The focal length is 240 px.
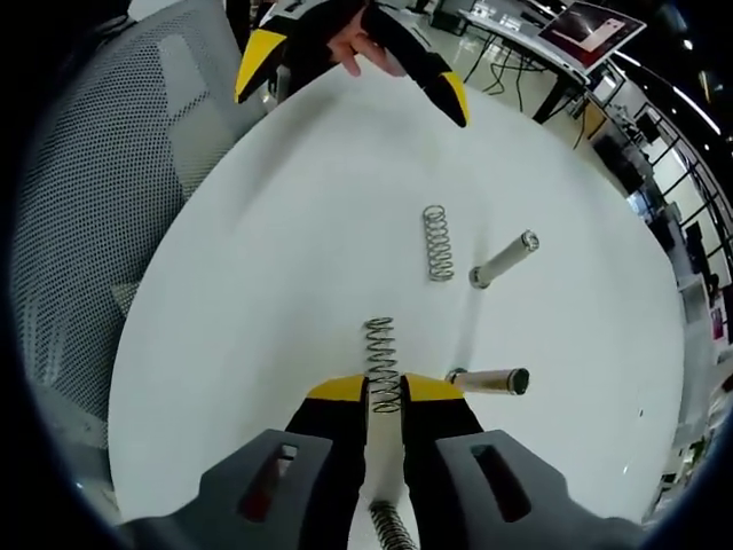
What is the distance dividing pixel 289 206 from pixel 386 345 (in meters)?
0.110

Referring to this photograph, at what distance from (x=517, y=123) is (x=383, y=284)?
37.2cm

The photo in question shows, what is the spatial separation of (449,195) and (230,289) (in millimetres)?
174

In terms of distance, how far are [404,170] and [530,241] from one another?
12.0 centimetres

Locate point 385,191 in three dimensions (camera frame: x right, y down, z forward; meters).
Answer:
(0.007, -0.059, 0.174)

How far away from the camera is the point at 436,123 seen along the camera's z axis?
0.761 ft

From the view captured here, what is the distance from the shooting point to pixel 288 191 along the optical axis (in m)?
0.160

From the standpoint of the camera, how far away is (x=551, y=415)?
0.406 feet

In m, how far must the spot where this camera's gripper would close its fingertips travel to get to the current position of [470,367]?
0.054

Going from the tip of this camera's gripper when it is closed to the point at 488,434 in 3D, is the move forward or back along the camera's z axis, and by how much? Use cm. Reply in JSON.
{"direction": "back", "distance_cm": 7.3}

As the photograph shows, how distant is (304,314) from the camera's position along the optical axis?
0.129 metres

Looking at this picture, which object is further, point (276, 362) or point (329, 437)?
point (276, 362)

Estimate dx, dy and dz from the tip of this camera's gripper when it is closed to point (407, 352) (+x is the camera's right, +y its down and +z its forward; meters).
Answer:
(0.013, -0.016, 0.005)

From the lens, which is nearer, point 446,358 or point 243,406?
point 243,406

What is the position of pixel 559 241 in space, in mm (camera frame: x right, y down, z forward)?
(188, -30, 196)

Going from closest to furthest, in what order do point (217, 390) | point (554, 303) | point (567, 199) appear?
1. point (217, 390)
2. point (554, 303)
3. point (567, 199)

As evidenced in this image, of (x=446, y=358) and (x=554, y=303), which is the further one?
(x=554, y=303)

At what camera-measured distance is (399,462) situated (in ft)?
0.338

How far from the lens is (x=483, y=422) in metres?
0.119

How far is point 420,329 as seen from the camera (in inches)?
5.40

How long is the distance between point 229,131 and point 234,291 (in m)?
0.167

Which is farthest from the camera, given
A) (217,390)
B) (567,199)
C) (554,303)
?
(567,199)

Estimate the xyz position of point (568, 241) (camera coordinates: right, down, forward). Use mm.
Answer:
(207, -32, 200)

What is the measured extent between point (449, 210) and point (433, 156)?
6.4 cm

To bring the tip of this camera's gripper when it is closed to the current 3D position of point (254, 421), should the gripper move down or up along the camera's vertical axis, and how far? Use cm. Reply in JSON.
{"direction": "down", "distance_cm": 1.9}

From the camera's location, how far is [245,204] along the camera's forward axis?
15.1cm

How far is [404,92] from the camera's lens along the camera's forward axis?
10.08 inches
